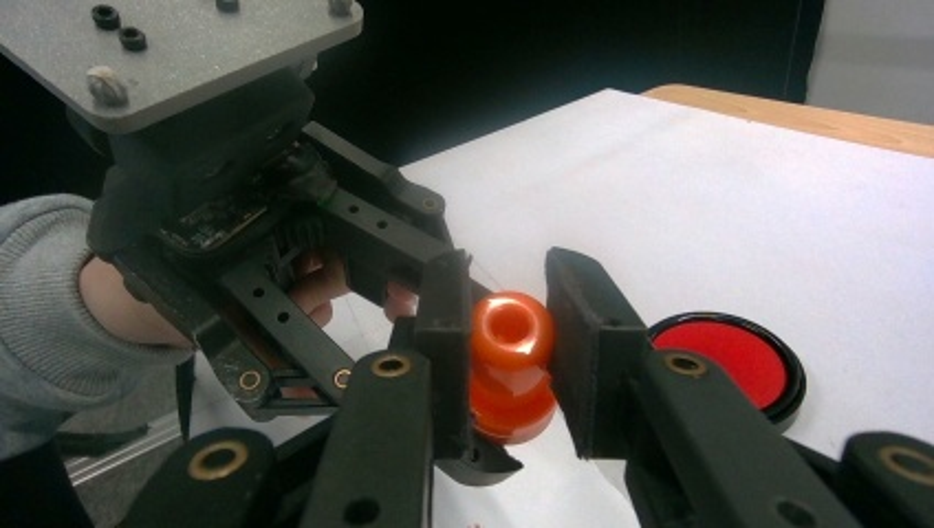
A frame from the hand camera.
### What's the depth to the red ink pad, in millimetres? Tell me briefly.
Roughly 206 millimetres from the viewpoint.

